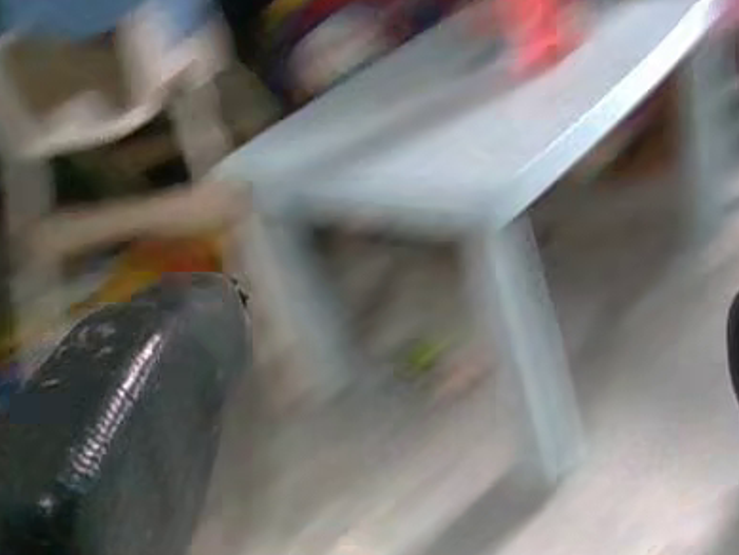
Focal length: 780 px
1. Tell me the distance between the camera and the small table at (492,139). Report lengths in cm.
96.5
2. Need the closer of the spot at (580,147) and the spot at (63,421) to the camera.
spot at (63,421)
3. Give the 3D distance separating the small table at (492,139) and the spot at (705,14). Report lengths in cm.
51.2
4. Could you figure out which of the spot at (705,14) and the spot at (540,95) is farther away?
spot at (705,14)
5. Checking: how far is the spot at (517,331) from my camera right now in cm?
93.2
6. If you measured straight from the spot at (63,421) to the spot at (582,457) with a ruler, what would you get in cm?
108.9
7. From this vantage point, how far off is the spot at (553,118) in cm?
96.7
